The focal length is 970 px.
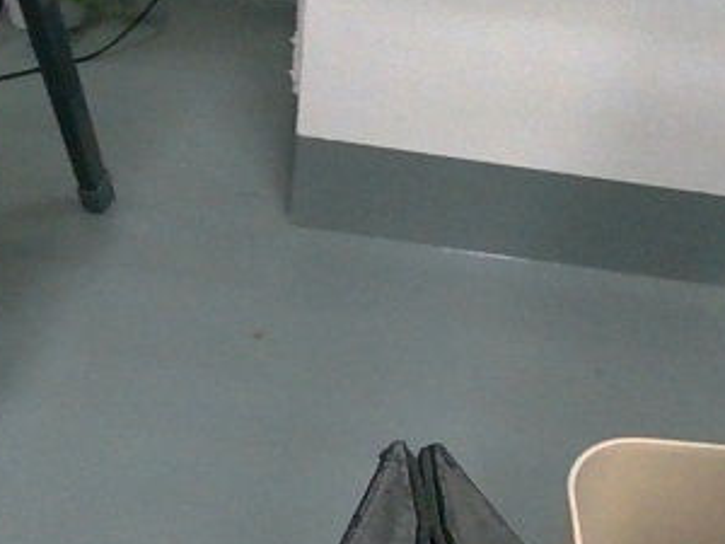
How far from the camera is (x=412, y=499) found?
0.09 m

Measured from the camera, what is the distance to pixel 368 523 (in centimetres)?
8.3

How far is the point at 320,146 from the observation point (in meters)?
1.16

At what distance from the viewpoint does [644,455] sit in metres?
0.59

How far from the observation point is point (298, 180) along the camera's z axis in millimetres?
1187

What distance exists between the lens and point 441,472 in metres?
0.09

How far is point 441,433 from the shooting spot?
920 mm
